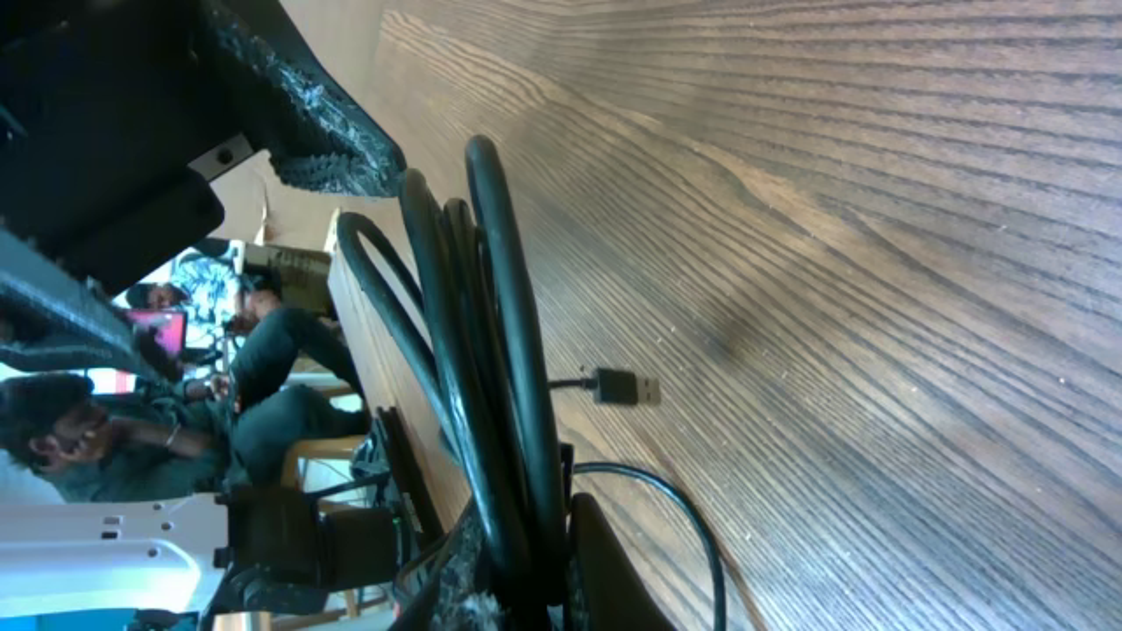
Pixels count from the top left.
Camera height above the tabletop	20.5 centimeters
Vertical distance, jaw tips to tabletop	14.9 centimeters
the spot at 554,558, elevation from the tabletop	16.3 centimeters
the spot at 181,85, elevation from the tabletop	20.9 centimeters
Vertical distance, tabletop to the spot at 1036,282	0.0 centimeters
